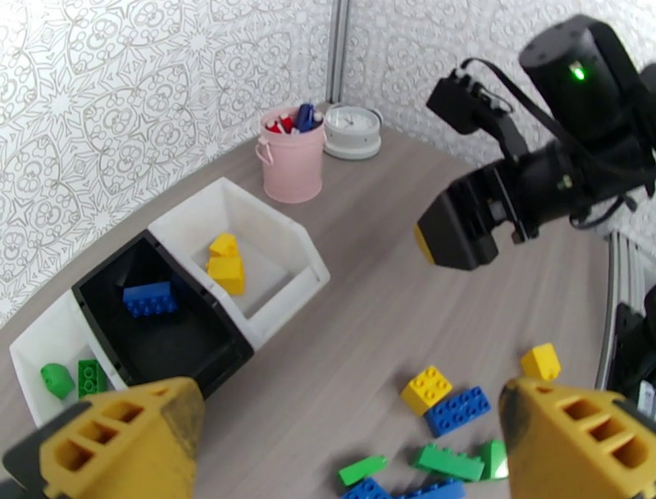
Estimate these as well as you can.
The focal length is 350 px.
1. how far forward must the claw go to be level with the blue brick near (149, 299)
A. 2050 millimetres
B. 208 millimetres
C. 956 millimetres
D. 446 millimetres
B. 208 millimetres
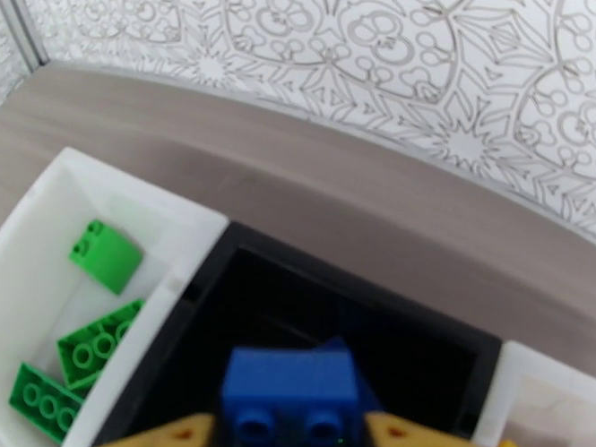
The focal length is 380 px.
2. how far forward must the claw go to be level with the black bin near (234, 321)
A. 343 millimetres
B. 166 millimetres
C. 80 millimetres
C. 80 millimetres
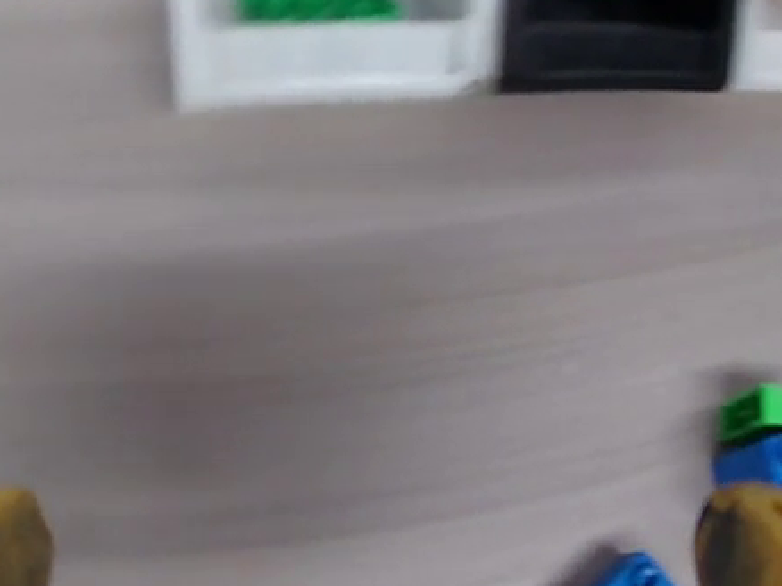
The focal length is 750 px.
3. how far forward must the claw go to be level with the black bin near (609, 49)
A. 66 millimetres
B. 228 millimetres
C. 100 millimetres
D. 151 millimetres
B. 228 millimetres
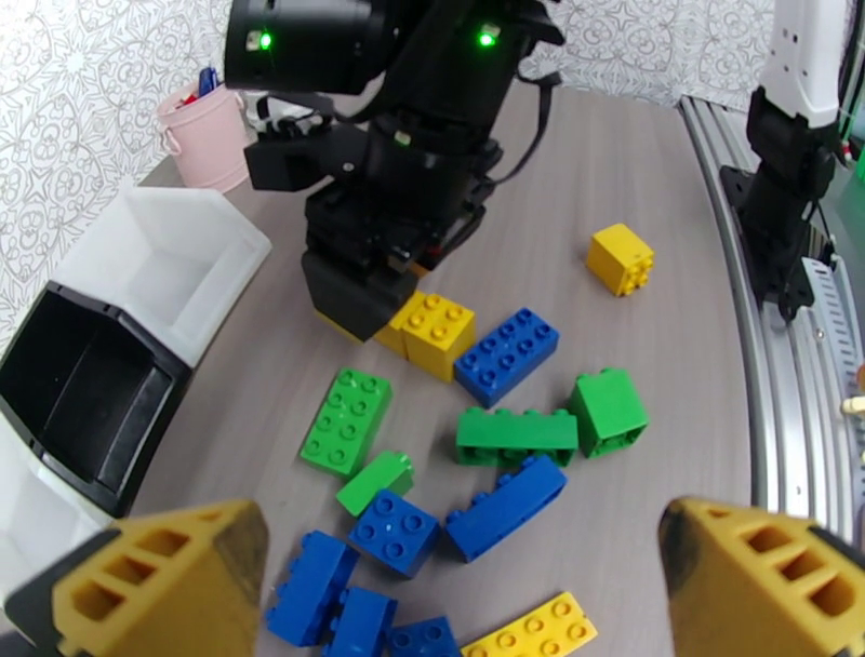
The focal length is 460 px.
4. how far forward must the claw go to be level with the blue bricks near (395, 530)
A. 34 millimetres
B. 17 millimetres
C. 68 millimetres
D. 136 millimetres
C. 68 millimetres
